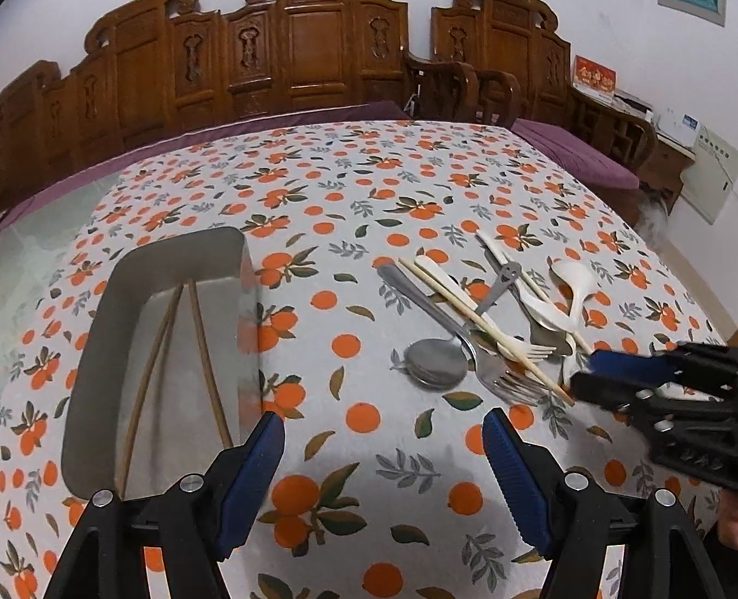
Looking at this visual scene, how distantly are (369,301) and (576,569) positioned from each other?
0.24 metres

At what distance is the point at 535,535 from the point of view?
0.06m

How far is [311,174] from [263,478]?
0.41m

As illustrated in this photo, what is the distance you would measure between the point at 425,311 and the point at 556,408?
12.6 centimetres

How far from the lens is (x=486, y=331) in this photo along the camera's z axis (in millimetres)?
248

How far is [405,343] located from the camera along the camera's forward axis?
0.792ft

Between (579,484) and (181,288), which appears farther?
(181,288)

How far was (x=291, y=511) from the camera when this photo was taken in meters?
0.16

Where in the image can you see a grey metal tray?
(90, 351)

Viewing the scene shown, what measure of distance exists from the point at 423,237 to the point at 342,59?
1.10m

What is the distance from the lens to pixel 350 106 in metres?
1.10

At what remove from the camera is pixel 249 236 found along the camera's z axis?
33.1 centimetres

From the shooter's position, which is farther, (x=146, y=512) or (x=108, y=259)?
(x=108, y=259)

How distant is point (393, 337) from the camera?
0.24m

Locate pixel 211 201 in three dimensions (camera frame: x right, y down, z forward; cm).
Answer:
(-20.6, -13.1, 39.2)

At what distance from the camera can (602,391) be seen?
140mm

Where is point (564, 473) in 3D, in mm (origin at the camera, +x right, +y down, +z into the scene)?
(52, 46, 70)

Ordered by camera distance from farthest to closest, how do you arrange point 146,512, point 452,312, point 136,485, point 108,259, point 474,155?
point 474,155 > point 108,259 > point 452,312 > point 136,485 > point 146,512
